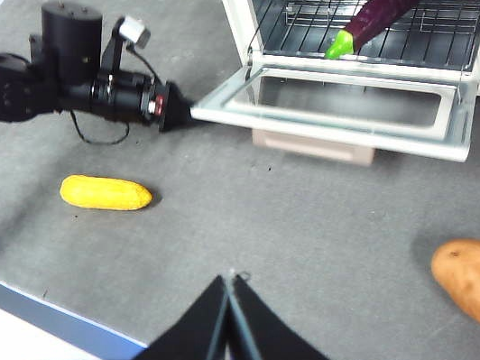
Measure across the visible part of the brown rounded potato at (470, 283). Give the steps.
True size ≈ 7.1 cm
Endpoints: (470, 238), (470, 317)
Size in pixels = 317 - 238 = 79 px
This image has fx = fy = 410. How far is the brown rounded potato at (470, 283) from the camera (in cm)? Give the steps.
Depth = focal length · true size / size in pixels = 410 · 7.1 / 79 = 36.8 cm
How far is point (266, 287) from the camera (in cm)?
45.7
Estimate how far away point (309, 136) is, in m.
0.413
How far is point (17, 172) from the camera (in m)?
0.649
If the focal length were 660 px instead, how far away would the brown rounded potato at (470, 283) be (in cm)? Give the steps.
Depth = focal length · true size / size in pixels = 660 · 7.1 / 79 = 59.3 cm
